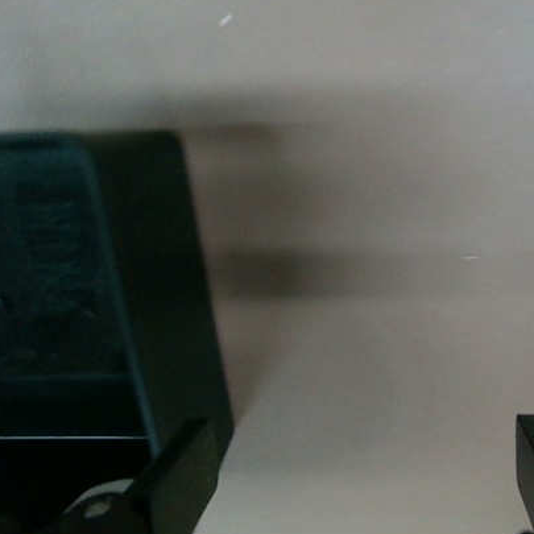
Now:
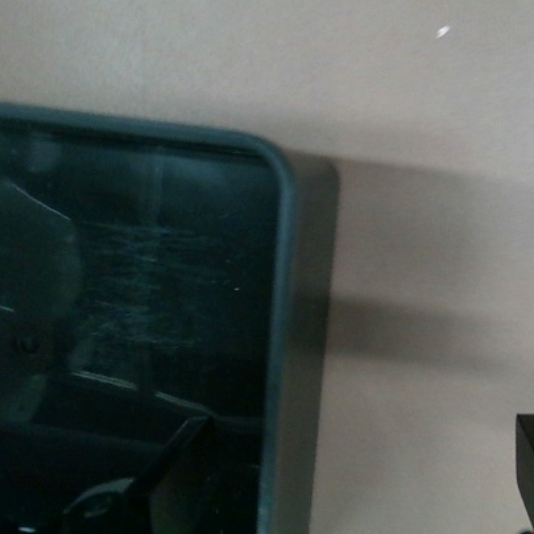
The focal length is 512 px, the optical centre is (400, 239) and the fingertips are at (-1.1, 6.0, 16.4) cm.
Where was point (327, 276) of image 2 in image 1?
[191, 234]
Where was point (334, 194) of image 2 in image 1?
[176, 160]
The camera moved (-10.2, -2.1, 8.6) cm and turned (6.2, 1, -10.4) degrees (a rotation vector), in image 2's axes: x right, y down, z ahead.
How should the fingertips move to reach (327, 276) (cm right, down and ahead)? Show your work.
Same point in image 1: (191, 234)
Lens distortion: small
Corrected for the turn = (191, 234) rotated by (-6.2, -1, 10.4) degrees = (180, 251)
Parallax in x = 180 − 327 = -147 px
Pixels from centre = 180 − 400 = -220 px
Depth = (focal length × move right − pixels from centre × move ahead) ÷ parallax = (512 × (-10.2) − (-220) × 8.6) ÷ (-147) = (-5222.4 − (-1892)) ÷ (-147) = -3330.4 ÷ (-147) = 22.7 cm
Right of the camera = (x − centre x) × depth ÷ focal length = (327 − 400) × 22.7 ÷ 512 = -3.2 cm
Down from the camera = (y − centre y) × depth ÷ focal length = (276 − 239) × 22.7 ÷ 512 = 1.6 cm
Offset = (right, down, depth) − fingertips = (-3.2, 1.6, 22.7) − (-1.1, 6.0, 16.4) = (-2.1, -4.4, 6.3) cm
Between the fingers? no
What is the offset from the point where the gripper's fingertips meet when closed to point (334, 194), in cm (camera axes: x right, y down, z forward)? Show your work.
Same point in image 1: (176, 160)
Lens distortion: small
Corrected for the turn = (176, 160) rotated by (-6.2, -1, 10.4) degrees = (182, 176)
Parallax in x = 182 − 334 = -152 px
Pixels from centre = 182 − 400 = -218 px
Depth = (focal length × move right − pixels from centre × move ahead) ÷ parallax = (512 × (-10.2) − (-218) × 8.6) ÷ (-152) = (-5222.4 − (-1874.8)) ÷ (-152) = -3347.6 ÷ (-152) = 22.0 cm
Right of the camera = (x − centre x) × depth ÷ focal length = (334 − 400) × 22.0 ÷ 512 = -2.8 cm
Down from the camera = (y − centre y) × depth ÷ focal length = (194 − 239) × 22.0 ÷ 512 = -1.9 cm
Offset = (right, down, depth) − fingertips = (-2.8, -1.9, 22.0) − (-1.1, 6.0, 16.4) = (-1.7, -7.9, 5.6) cm
Between the fingers? no
